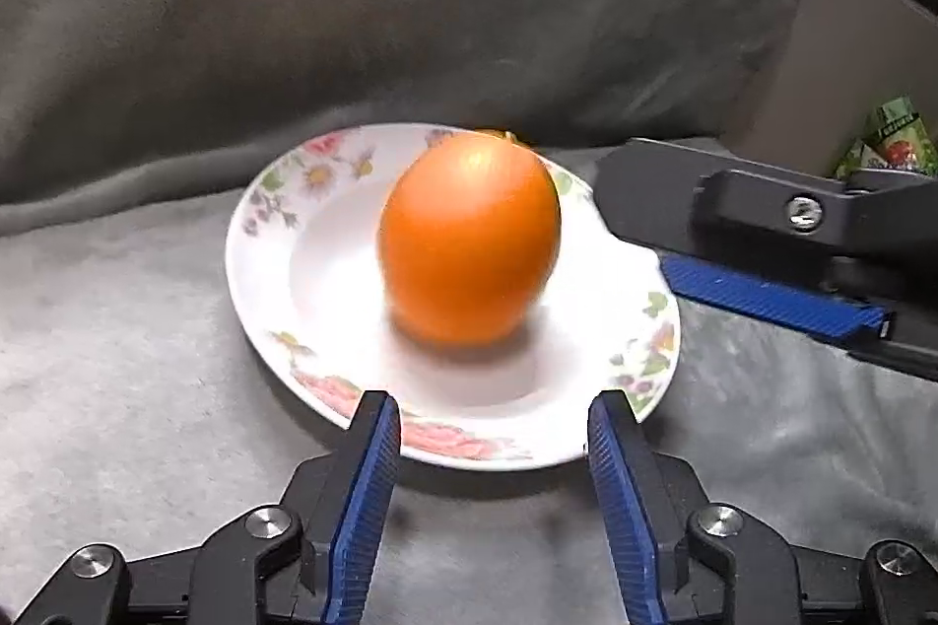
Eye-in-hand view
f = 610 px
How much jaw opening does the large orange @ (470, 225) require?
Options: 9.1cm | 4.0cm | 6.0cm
6.0cm
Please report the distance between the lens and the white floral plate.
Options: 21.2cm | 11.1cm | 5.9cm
21.2cm
